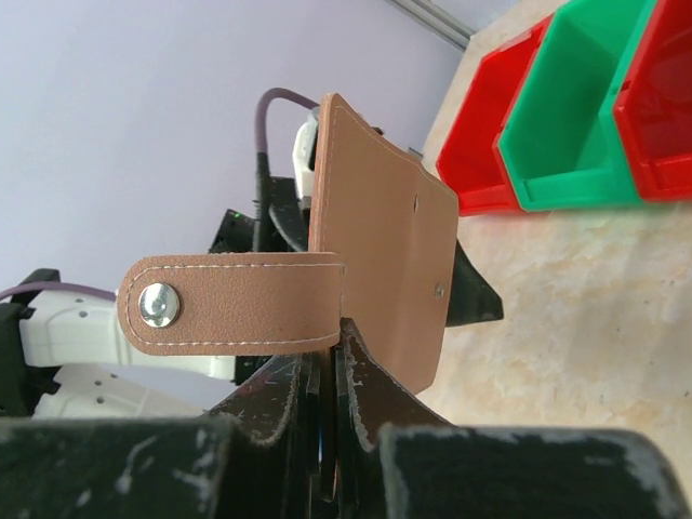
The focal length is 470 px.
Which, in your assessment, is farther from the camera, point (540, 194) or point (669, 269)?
point (540, 194)

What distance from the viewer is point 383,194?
16.7 centimetres

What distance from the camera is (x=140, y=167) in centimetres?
73.9

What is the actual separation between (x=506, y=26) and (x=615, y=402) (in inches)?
24.96

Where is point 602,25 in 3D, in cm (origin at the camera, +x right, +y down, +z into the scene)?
(22.4, -20.5, 40.8)

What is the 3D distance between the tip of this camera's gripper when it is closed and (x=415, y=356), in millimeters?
83

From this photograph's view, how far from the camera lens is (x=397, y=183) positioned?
17.7cm

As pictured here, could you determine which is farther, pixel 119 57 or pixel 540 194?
pixel 119 57

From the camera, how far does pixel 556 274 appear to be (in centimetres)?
40.0

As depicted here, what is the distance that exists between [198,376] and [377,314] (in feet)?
2.230

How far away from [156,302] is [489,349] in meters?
0.390

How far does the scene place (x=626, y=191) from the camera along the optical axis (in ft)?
1.052

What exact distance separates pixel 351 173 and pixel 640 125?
24.8 centimetres

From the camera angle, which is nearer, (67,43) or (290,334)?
(290,334)

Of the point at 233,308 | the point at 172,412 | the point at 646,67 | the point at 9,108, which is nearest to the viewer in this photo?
the point at 233,308

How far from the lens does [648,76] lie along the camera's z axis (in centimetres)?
29.7

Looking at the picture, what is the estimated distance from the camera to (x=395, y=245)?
18.3cm

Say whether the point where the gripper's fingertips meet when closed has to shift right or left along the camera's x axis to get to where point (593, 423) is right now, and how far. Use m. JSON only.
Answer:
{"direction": "right", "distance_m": 0.169}

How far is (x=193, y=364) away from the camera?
16.35 inches

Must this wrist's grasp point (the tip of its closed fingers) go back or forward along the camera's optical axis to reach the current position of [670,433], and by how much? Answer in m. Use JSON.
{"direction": "forward", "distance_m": 0.114}

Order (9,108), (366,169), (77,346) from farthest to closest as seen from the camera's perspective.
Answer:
(9,108) → (77,346) → (366,169)

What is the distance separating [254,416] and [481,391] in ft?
1.256

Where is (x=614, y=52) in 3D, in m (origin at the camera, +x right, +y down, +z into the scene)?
(0.245, -0.189, 0.427)

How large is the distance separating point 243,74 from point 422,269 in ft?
2.229

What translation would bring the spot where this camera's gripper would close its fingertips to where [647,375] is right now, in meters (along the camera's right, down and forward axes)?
(0.193, 0.051, 0.142)

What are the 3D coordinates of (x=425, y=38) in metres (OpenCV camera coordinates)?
(0.148, -0.413, 0.873)

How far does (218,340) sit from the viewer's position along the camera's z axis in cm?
9.5
